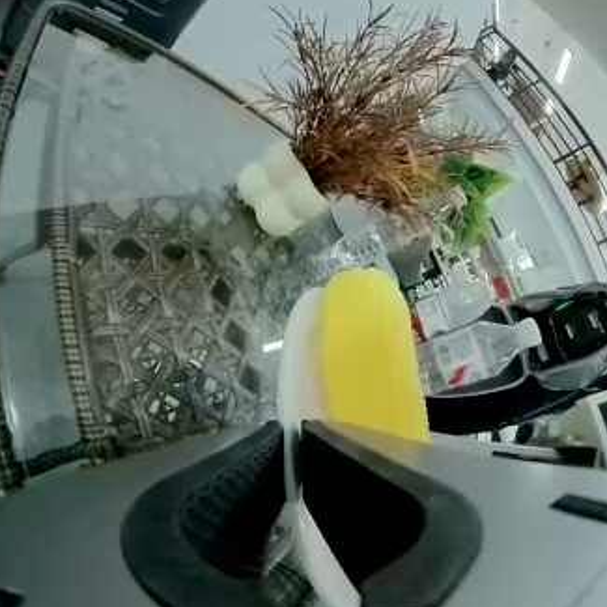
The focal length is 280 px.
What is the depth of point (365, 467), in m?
0.068
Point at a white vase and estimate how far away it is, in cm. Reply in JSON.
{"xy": [277, 185], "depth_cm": 28.1}
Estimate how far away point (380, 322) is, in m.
0.136
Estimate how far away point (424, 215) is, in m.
0.273
